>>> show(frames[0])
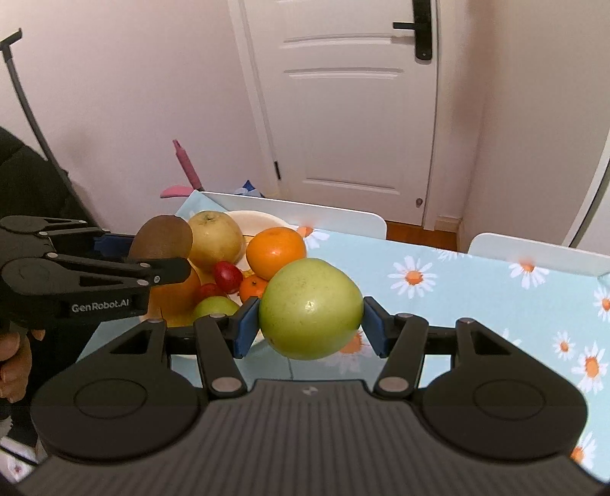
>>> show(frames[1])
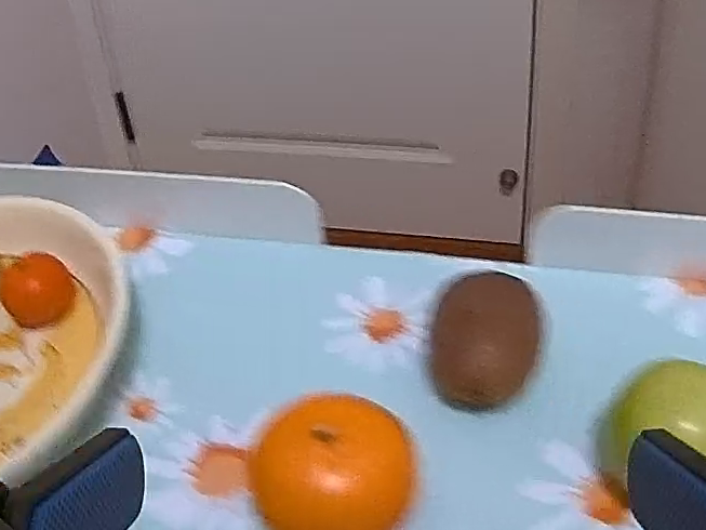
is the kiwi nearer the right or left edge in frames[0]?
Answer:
left
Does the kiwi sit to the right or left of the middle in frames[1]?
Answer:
right
